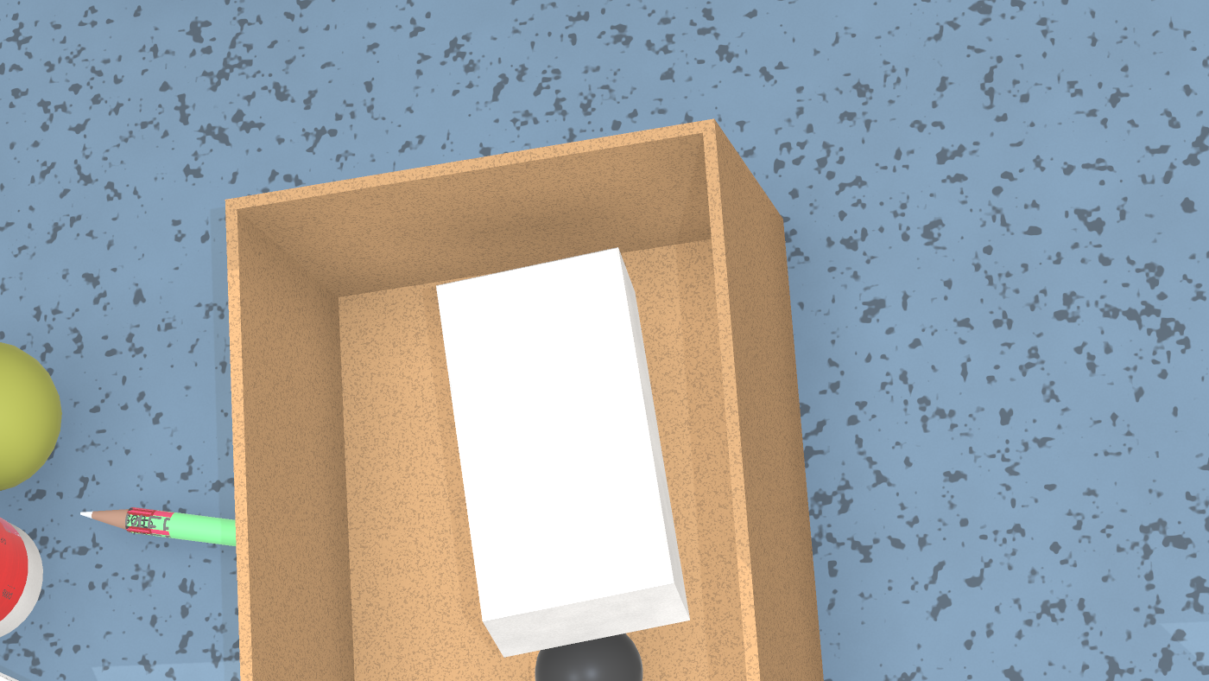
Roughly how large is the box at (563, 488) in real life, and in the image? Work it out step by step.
True size ≈ 15.2 cm
Edges: (526, 266), (589, 639)
Apparent size = sqrt((589 - 526)^2 + (639 - 266)^2) = 378 px
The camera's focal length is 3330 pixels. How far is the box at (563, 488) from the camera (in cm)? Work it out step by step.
Depth = focal length * true size / apparent size = 3330 * 15.2 / 378 = 133.9 cm
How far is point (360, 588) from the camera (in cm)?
138.3
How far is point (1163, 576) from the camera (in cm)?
129.7
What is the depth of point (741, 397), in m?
1.245
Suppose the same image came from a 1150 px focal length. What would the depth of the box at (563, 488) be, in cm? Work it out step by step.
Depth = focal length * true size / apparent size = 1150 * 15.2 / 378 = 46.2 cm
